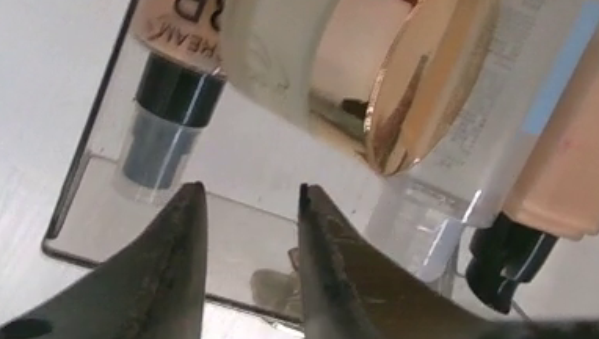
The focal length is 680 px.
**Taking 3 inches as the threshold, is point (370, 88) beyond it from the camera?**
yes

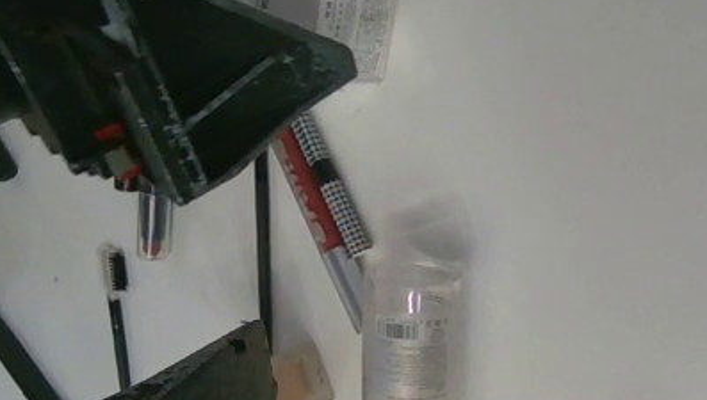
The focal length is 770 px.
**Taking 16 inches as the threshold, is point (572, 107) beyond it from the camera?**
no

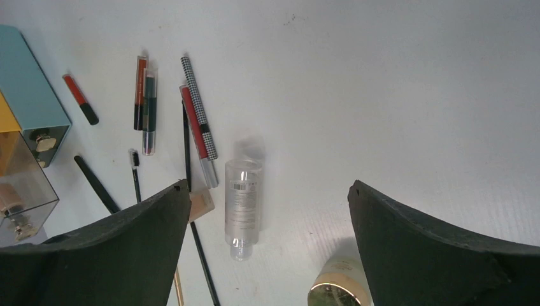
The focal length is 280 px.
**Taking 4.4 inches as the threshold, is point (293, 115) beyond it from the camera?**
yes

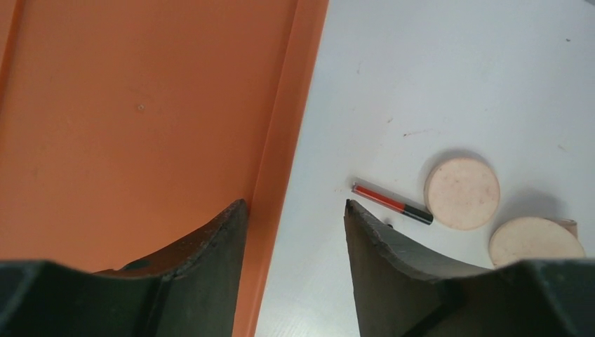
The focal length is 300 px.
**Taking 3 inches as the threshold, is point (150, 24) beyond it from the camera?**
yes

